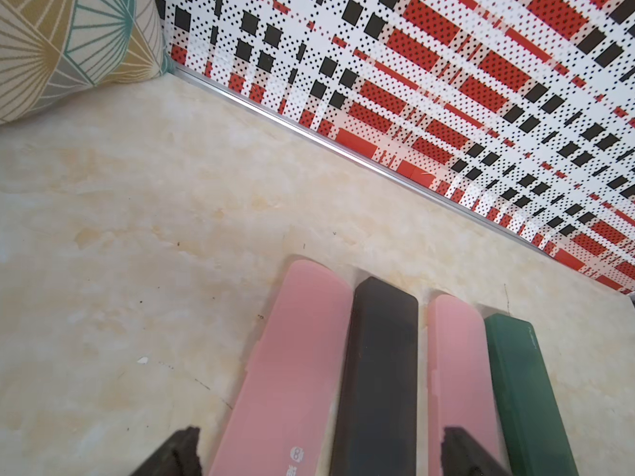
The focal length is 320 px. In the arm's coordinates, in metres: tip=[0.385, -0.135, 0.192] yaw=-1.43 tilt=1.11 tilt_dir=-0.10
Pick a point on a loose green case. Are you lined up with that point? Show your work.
Loose green case: at (530, 416)
Where the gripper would land if it went straight down: (213, 473)
Error right in the image ≈ 0.325 m
Error up in the image ≈ 0.052 m
Image right, in the arm's axes = (cos(yaw), sin(yaw)) = (cos(-1.43), sin(-1.43)) = (0.140, -0.990)
Image up, in the arm's axes = (-sin(yaw), cos(yaw)) = (0.990, 0.140)
Move = error right × image right + error up × image up = 0.325 × (0.140, -0.990) + 0.052 × (0.990, 0.140) = (0.097, -0.314) m
New position = tip + move = (0.385, -0.135) + (0.097, -0.314) = (0.482, -0.449) m
Distance to move = √(0.097² + (-0.314)²) = 0.329 m
Lined up (within 0.02 m)? 0.329 ≥ 0.02, so no
